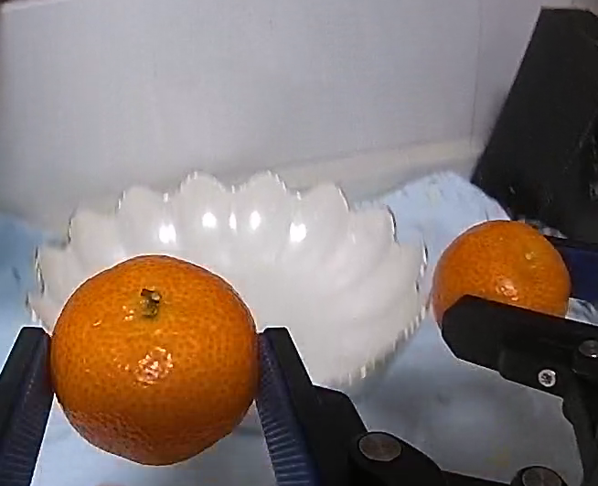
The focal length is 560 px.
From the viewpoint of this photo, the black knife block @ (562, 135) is 507 millimetres away.
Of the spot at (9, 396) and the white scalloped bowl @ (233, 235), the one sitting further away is the white scalloped bowl @ (233, 235).
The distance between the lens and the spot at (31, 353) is 100 millimetres.
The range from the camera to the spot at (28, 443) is 86 millimetres.
